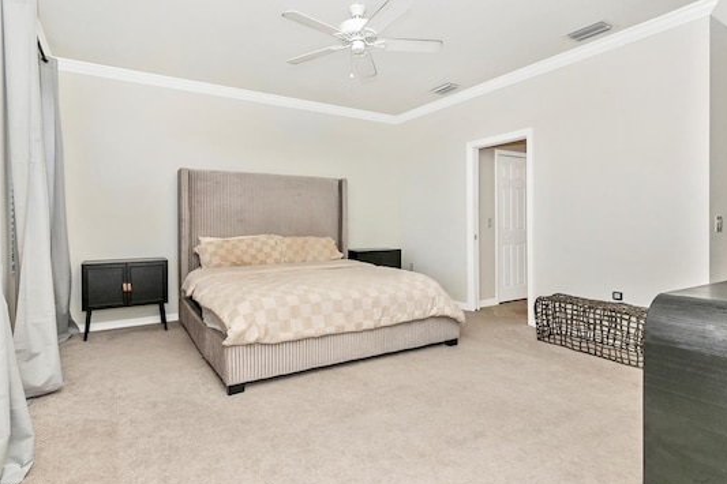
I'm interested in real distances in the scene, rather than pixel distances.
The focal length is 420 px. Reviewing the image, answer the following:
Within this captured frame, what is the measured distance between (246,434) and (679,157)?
3.57 metres

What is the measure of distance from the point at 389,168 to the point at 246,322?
13.1ft

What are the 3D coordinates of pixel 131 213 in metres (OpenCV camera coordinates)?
(-2.40, -0.30, 4.22)

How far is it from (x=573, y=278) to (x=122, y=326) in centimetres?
442

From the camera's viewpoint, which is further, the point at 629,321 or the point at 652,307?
the point at 629,321

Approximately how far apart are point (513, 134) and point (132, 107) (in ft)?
13.0

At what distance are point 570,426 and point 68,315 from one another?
3.91 metres

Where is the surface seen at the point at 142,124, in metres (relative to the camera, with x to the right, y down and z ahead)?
(-2.32, -1.23, 4.24)

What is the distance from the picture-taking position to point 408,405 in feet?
8.20

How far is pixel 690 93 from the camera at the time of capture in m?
3.21

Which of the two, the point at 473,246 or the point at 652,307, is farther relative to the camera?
the point at 473,246

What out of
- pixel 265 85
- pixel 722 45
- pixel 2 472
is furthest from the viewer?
pixel 265 85

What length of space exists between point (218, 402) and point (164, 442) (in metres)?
0.47

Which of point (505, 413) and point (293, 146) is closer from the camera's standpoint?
point (505, 413)

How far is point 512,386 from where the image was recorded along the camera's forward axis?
111 inches

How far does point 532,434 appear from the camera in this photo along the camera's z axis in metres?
2.20

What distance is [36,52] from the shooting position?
2430 millimetres

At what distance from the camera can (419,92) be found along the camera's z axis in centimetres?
497

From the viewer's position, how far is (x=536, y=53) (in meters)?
3.90

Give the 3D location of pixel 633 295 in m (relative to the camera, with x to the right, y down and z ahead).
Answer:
(2.21, 0.43, 3.62)

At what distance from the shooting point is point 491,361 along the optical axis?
3.27 metres

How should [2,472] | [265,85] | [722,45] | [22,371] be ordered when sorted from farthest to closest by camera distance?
[265,85] → [722,45] → [22,371] → [2,472]

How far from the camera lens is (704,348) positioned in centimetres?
154
